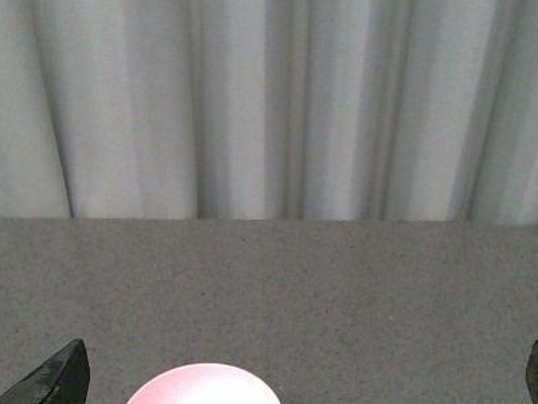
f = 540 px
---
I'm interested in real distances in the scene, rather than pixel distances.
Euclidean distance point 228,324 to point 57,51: 387 mm.
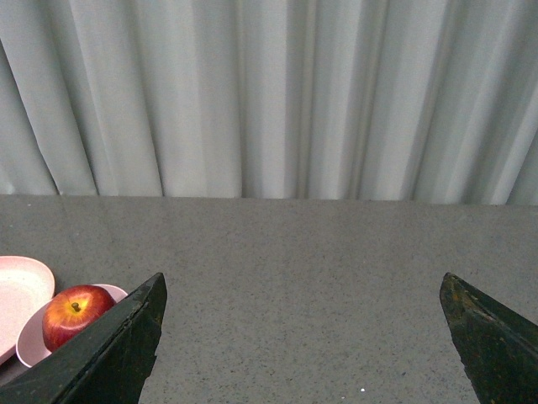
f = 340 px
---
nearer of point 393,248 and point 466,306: Point 466,306.
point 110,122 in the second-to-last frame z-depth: 676 mm.
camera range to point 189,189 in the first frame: 740 mm.
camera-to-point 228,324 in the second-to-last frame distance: 547 mm.
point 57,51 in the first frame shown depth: 648 mm.
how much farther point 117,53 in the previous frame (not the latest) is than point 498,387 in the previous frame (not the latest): 153 mm.
